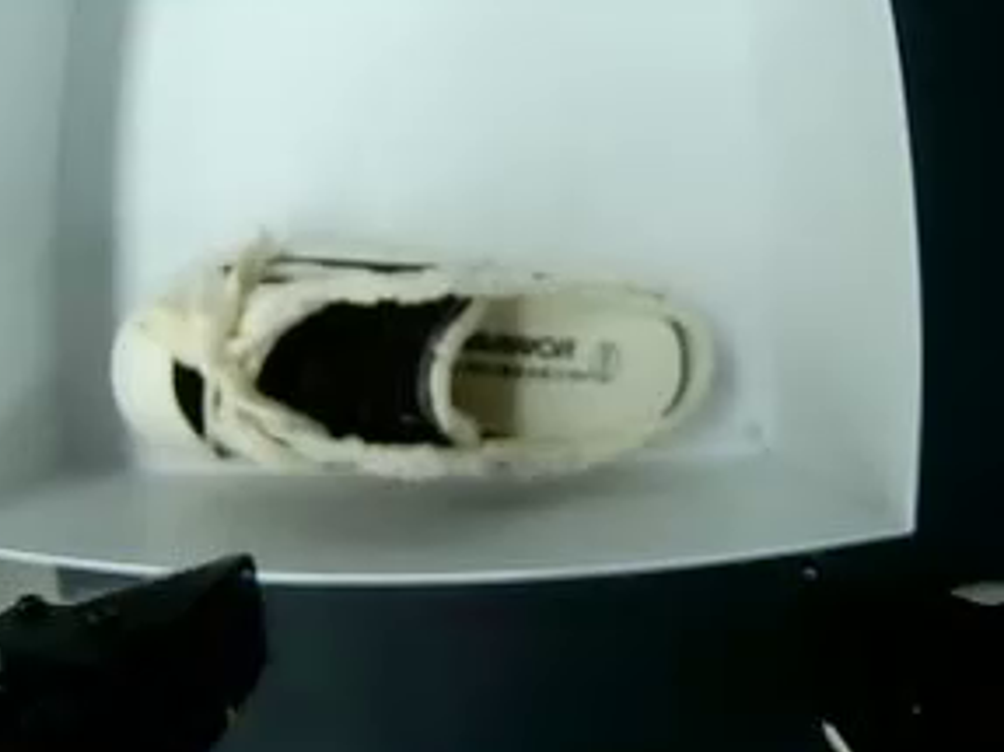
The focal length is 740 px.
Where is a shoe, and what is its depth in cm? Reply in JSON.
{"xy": [288, 362], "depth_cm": 28.2}
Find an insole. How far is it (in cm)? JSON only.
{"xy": [554, 365], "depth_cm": 31.3}
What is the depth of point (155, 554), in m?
0.215
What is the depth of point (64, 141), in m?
0.336
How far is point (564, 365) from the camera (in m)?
0.312
